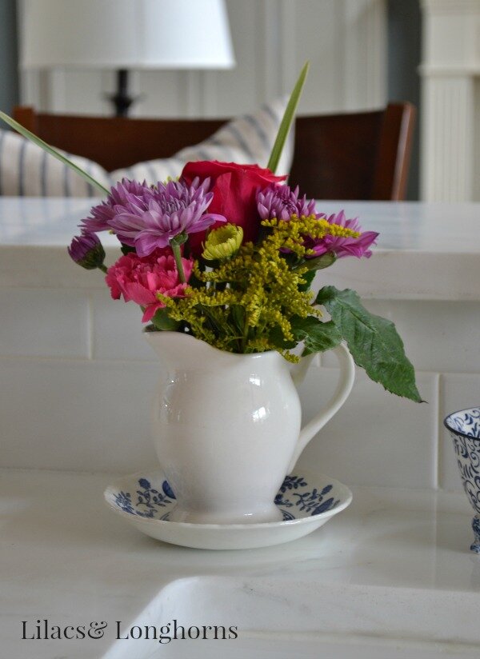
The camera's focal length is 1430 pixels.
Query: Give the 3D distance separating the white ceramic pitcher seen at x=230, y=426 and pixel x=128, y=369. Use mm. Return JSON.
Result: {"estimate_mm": 175}
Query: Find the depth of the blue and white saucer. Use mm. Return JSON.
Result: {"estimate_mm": 865}
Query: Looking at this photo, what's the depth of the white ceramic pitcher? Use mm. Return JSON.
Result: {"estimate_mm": 802}
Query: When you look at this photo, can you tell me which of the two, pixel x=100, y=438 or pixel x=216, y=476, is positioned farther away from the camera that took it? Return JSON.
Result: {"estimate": "pixel x=100, y=438"}
